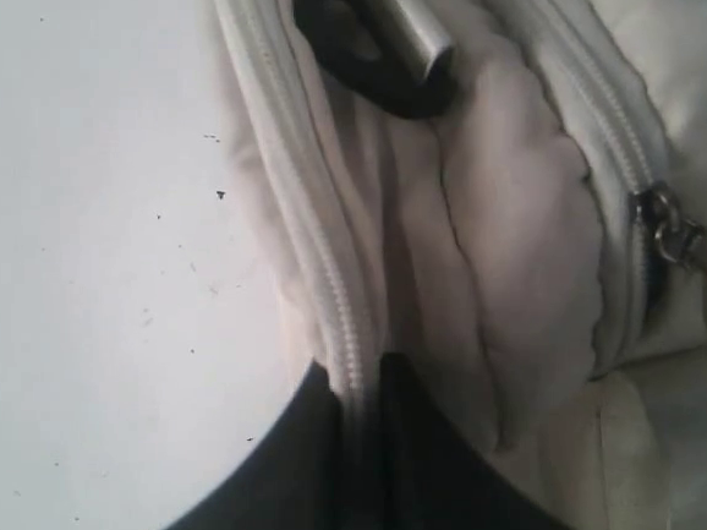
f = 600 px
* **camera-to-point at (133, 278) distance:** 12.3 inches.
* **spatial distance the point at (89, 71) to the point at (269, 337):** 6.8 inches.
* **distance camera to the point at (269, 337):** 12.0 inches.
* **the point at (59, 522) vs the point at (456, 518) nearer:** The point at (456, 518).
